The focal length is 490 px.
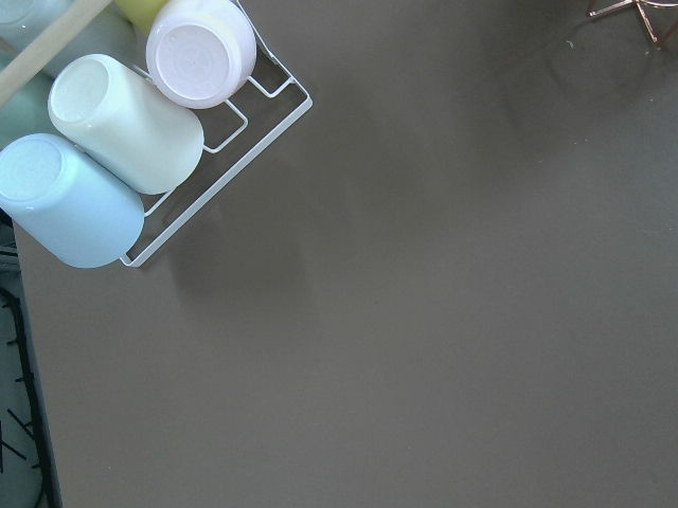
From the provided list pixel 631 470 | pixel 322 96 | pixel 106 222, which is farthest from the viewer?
pixel 322 96

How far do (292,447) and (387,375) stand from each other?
0.329 feet

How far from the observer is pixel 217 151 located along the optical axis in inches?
17.65

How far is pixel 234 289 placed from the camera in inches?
17.28

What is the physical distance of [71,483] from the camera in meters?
0.443

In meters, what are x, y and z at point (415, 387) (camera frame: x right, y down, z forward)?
(0.062, 0.107, 0.403)

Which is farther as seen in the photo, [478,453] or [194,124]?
[478,453]

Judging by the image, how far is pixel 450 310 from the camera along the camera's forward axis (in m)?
0.405

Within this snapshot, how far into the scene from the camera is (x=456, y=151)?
41.9 cm

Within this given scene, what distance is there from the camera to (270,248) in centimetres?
43.7

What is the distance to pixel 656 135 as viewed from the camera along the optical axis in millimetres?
394

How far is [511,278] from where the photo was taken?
15.76 inches

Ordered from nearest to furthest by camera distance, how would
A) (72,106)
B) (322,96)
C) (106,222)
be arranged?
(72,106), (106,222), (322,96)

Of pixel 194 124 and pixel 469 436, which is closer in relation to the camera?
pixel 194 124

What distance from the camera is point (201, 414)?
43.1 cm

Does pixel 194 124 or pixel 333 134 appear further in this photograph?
pixel 333 134

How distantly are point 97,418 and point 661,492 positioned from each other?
0.467m

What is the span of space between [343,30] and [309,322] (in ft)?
0.872

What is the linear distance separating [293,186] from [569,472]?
321mm

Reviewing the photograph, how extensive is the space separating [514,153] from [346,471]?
0.297 m

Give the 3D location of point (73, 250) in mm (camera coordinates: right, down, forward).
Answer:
(-184, -5, 341)

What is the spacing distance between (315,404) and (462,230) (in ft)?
0.629

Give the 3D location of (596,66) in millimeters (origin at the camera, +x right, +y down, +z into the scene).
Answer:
(213, -159, 408)
